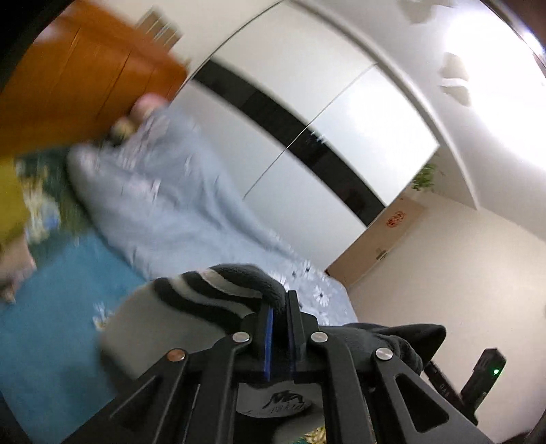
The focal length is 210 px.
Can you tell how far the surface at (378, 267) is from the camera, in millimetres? The depth is 2806 millimetres.
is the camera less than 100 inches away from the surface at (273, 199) yes
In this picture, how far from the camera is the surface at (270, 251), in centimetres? Close to 126 centimetres.
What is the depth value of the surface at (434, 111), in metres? I'd estimate 1.23 metres.
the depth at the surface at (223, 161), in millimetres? Somewhere near 1548 millimetres.
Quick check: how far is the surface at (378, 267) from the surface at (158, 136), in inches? Around 119 inches.
